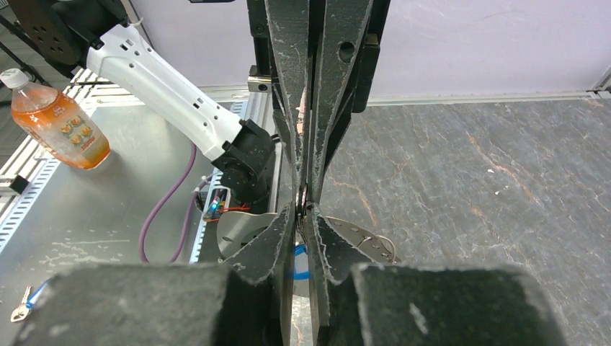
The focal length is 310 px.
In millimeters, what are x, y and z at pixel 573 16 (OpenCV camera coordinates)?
(512, -299, 589)

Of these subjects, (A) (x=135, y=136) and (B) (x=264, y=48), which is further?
(A) (x=135, y=136)

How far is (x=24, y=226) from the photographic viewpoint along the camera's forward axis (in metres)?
0.552

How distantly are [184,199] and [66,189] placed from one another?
24.5cm

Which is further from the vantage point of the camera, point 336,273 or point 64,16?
point 64,16

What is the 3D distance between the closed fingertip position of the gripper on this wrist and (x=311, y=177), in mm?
16

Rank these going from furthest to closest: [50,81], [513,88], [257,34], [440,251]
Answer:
[50,81], [513,88], [440,251], [257,34]

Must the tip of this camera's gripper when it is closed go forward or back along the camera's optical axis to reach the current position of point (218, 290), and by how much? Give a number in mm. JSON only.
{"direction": "back", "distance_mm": 111}

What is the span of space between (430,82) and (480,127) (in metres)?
0.173

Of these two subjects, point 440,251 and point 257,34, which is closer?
point 257,34

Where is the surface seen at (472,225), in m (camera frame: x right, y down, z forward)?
(0.269, 0.082, 0.495)

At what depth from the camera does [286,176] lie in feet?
1.912

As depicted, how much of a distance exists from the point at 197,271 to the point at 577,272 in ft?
1.918

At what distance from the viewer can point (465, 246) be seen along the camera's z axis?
0.476 m

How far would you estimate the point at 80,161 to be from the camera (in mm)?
594

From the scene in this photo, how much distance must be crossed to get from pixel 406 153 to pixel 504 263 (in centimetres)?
24.1

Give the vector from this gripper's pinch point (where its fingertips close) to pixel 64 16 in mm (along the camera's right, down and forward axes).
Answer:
(-255, -185, 181)

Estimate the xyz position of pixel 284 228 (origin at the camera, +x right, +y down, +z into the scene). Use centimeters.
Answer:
(-0.7, 1.9, 11.0)

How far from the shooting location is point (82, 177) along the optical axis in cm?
61.3

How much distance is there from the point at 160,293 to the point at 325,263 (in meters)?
0.052

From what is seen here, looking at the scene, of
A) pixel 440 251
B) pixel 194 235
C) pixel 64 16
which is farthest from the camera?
pixel 194 235

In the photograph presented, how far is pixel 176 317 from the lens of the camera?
3.1cm

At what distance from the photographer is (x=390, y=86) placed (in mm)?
743

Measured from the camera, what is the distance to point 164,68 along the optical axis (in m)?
0.398

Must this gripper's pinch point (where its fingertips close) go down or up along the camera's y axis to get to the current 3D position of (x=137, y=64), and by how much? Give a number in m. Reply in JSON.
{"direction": "up", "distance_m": 0.151}

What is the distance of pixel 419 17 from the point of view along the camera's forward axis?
607 millimetres

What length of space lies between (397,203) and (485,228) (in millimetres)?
140
